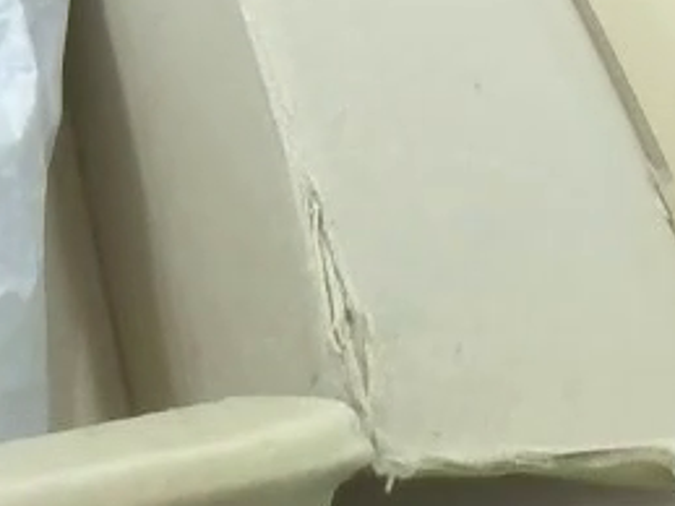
[request] Can you tell how far the lid seen at (496, 142) is from the camera? Report lengths in metres. A rough figure will do.
[reply] By my estimate, the lid seen at (496, 142) is 0.15 metres from the camera.
[request] Can you tell how far the spot at (123, 499) is from the camera? Report lengths in metres. A rough figure will do.
[reply] By my estimate, the spot at (123, 499) is 0.08 metres from the camera.
[request] Can you tell how far the spot at (423, 449) is from the camera? Report lengths in metres. A rough figure will do.
[reply] By my estimate, the spot at (423, 449) is 0.09 metres from the camera.
